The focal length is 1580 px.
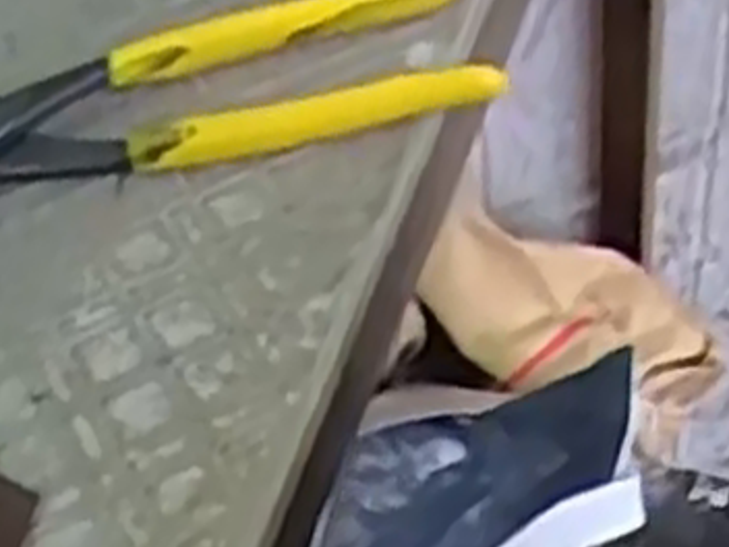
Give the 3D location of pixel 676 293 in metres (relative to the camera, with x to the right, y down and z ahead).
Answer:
(0.215, 0.013, 1.081)

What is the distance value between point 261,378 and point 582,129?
65.0 cm

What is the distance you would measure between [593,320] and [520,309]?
0.048 meters

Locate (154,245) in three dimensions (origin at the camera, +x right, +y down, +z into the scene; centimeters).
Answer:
(-5.7, -0.7, 43.8)

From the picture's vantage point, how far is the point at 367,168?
1.453 ft

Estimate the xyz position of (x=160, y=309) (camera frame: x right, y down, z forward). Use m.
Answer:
(-0.054, 0.010, 0.424)

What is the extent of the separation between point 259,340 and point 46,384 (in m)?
0.056

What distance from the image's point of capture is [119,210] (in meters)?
0.448

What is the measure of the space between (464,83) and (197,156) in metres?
0.078

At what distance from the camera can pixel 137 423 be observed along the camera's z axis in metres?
0.402

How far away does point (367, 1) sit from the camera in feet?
1.549

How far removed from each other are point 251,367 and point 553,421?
0.651m

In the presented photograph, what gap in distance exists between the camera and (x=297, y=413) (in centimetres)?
39.9

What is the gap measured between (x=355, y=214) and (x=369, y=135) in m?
0.027

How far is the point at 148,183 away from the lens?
45.0cm

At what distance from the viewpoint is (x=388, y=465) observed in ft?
3.541

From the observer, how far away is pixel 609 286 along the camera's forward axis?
99.9 centimetres

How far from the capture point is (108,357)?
0.415 metres
